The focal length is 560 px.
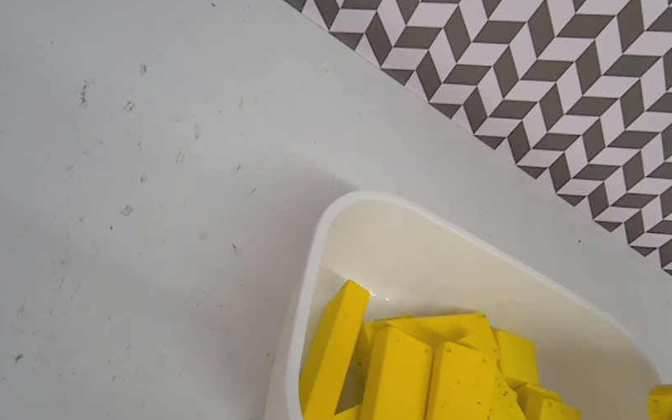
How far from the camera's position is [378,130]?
454mm

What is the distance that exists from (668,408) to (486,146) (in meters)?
0.32

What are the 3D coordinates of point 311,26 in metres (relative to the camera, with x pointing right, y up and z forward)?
(-0.017, 0.132, 0.491)

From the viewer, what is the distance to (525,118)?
513 millimetres

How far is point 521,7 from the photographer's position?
1.505 feet

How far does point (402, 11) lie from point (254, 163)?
0.19m

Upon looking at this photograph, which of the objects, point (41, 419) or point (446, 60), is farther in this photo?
point (446, 60)

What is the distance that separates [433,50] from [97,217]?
0.31m

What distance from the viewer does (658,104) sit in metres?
0.48

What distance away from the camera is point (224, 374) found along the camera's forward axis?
10.76 inches

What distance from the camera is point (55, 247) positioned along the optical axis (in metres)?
0.27

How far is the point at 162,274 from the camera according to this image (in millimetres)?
290

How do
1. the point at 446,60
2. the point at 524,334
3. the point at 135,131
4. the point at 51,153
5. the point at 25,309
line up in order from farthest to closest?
the point at 446,60 → the point at 524,334 → the point at 135,131 → the point at 51,153 → the point at 25,309

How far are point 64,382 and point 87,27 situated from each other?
21.1 centimetres

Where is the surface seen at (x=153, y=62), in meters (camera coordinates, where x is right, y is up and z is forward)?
(-0.111, 0.080, 0.372)

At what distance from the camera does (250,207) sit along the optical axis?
34.5cm

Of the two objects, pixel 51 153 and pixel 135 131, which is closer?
pixel 51 153

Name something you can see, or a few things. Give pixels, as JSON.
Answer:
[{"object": "bin", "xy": [313, 289]}]
